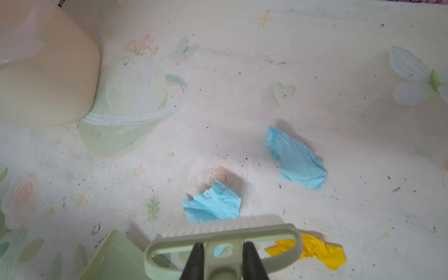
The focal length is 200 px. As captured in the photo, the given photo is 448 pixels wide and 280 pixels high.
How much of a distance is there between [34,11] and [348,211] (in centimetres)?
46.5

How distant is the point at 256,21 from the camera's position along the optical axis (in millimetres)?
347

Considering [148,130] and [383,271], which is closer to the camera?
[383,271]

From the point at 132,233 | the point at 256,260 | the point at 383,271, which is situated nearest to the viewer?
the point at 256,260

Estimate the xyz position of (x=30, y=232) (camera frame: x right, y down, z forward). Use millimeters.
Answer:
(-344, 153, 352)

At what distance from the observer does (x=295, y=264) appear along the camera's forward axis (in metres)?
0.24

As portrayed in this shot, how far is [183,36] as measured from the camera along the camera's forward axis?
0.38 m

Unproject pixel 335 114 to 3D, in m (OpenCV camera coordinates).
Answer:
(0.155, -0.032, 0.276)

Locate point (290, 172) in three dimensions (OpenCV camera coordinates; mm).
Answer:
(88, 41, 263)

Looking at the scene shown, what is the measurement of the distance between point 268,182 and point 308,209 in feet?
0.19

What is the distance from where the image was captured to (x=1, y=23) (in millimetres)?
220

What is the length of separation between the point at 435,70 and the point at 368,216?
0.20 meters

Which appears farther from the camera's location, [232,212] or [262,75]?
[262,75]

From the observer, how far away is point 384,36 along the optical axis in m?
0.29

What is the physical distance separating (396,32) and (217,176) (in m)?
0.32

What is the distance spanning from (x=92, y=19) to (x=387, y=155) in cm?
61.6

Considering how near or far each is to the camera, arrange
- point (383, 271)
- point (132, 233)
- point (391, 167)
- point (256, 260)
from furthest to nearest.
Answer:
point (132, 233) → point (391, 167) → point (383, 271) → point (256, 260)

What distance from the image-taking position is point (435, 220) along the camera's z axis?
8.71 inches

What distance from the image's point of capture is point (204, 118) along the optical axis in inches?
12.74

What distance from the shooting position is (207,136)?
1.031ft

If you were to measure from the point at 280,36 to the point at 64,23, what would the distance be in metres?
0.36

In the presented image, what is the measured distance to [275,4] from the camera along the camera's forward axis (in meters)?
0.35

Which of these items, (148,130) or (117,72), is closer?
(148,130)
